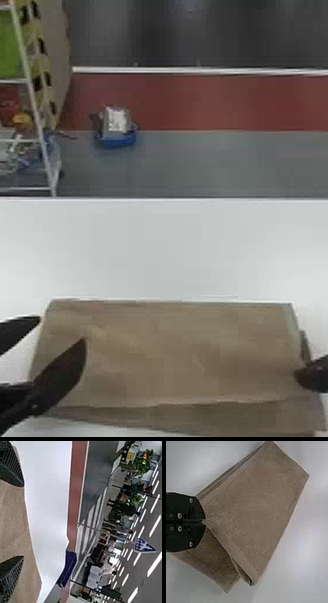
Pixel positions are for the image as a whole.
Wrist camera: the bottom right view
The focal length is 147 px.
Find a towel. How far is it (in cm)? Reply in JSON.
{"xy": [258, 498], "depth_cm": 33.1}
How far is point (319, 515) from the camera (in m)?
0.447
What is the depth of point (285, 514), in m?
0.351
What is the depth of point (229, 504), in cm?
29.2
